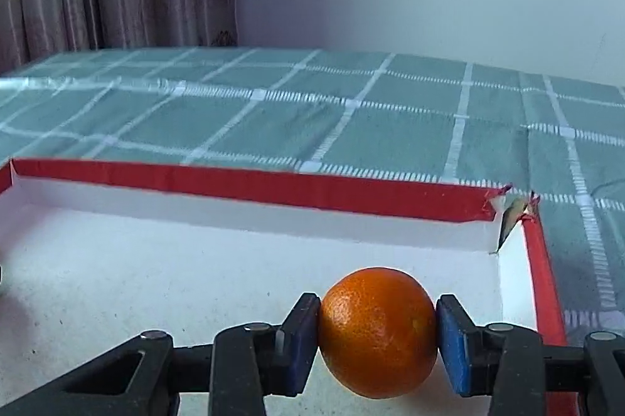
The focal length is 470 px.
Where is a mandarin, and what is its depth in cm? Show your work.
Location: (377, 316)
Opposite edges: (378, 267), (378, 398)
Apparent size = 398 - 267 = 131 px
Actual size ≈ 3.6 cm
Depth = focal length * actual size / apparent size = 470 * 3.6 / 131 = 12.9 cm
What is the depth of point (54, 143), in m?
0.335
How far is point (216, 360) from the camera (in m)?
0.079
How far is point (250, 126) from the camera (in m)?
0.360
